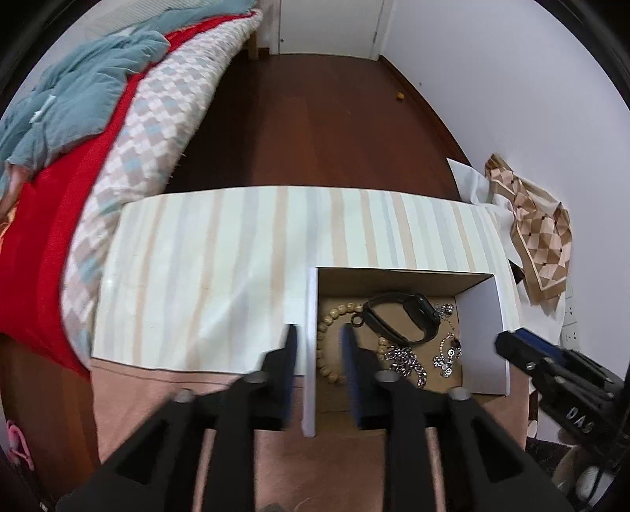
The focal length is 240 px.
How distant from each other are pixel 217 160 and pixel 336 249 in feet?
2.79

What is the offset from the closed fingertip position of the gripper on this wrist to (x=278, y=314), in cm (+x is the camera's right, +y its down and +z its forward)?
(-3.7, 1.0, 9.6)

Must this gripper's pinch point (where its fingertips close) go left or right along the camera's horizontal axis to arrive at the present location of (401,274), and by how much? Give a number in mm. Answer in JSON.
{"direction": "right", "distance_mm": 67}

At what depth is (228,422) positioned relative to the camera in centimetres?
5.6

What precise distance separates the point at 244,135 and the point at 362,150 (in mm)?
526

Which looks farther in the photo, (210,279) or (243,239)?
(243,239)

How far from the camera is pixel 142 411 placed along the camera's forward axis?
6.32 inches

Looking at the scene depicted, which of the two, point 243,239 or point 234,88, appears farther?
point 234,88

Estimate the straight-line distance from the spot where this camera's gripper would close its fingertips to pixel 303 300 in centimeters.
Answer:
10.4

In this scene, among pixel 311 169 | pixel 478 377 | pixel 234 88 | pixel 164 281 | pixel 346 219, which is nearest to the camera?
pixel 478 377

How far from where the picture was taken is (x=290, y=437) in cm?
18.3

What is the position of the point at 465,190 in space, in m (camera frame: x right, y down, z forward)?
(0.505, -0.264, 0.682)

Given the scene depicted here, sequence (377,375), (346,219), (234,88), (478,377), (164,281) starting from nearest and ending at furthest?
(377,375)
(478,377)
(164,281)
(346,219)
(234,88)

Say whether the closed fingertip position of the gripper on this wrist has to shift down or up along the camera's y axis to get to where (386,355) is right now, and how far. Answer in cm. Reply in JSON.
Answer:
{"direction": "down", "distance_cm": 4.9}

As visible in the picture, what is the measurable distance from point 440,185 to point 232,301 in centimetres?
103.1

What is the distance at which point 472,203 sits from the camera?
629mm

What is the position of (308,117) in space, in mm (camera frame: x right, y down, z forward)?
(-45, -732, 1016)

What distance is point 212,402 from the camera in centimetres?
7.1

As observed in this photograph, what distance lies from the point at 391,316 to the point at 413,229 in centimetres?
11.4

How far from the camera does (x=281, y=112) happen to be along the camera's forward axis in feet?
3.34

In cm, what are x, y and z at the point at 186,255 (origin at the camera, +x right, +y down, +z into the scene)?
(-14.3, -1.3, 23.8)

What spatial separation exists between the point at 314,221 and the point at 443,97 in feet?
4.38

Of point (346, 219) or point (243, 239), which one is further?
point (346, 219)

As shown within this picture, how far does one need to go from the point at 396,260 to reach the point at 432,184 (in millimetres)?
861

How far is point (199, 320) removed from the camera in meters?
0.21

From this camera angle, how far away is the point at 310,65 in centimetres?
131.2

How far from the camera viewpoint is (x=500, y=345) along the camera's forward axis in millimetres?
131
